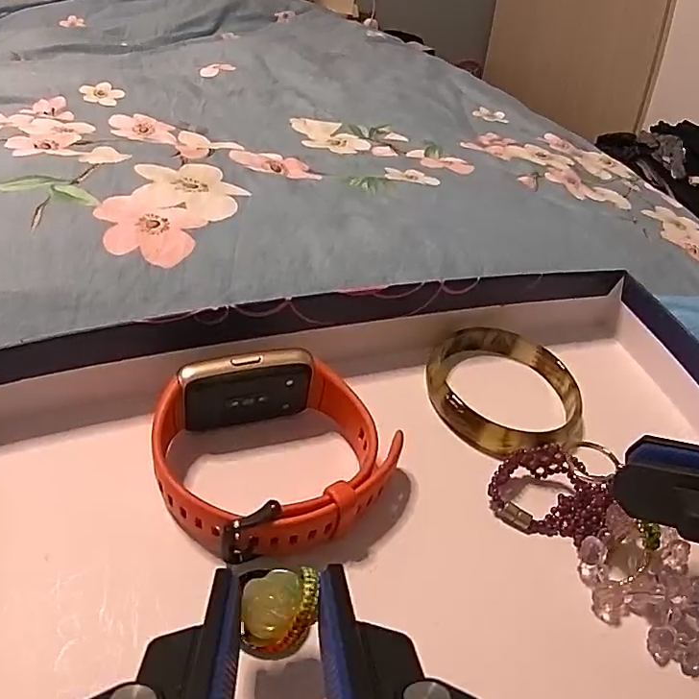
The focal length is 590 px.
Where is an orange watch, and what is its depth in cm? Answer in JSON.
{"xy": [281, 381], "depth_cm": 18.2}
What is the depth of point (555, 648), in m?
0.146
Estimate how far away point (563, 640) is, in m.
0.148
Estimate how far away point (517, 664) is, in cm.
14.3
